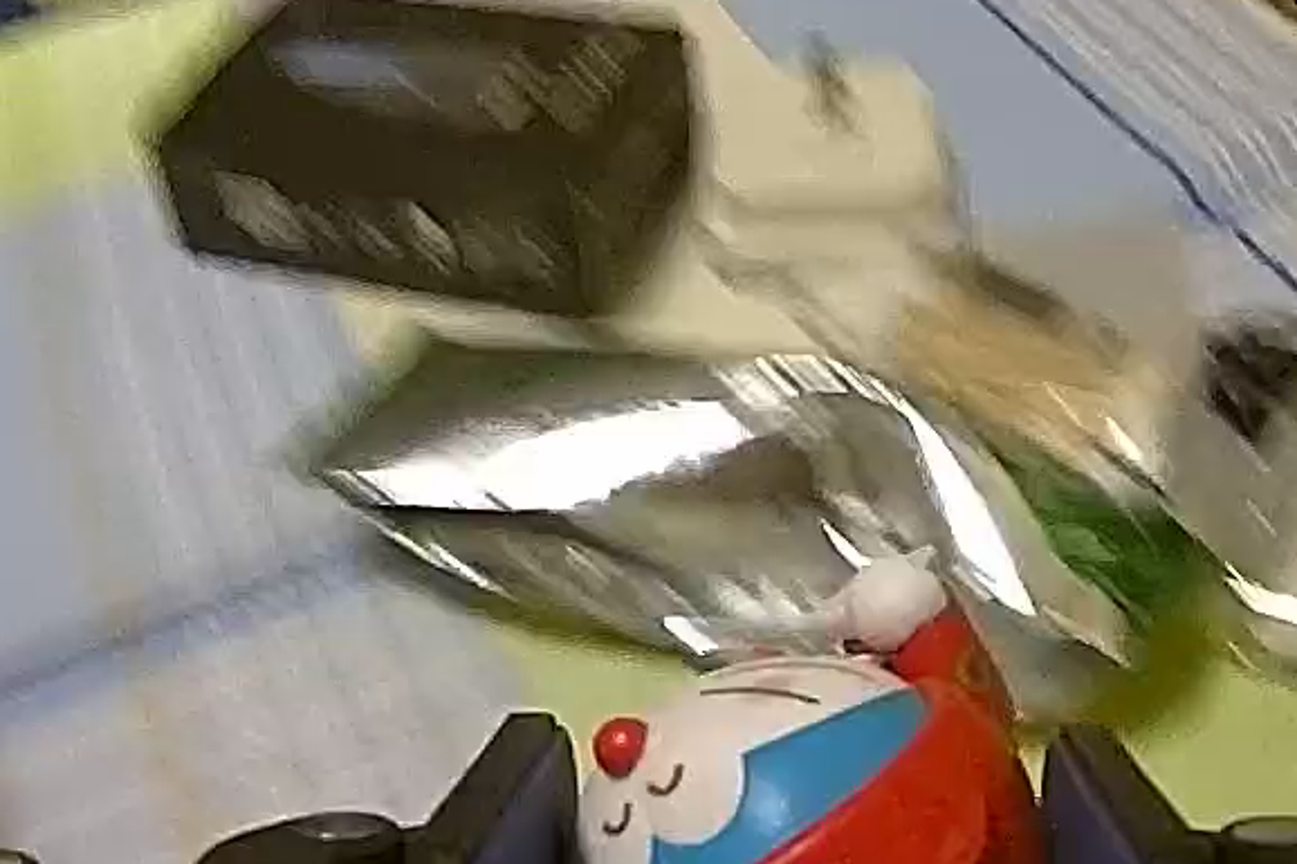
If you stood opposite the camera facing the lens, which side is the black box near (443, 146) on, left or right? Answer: right
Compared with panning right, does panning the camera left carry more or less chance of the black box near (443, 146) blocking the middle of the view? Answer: more
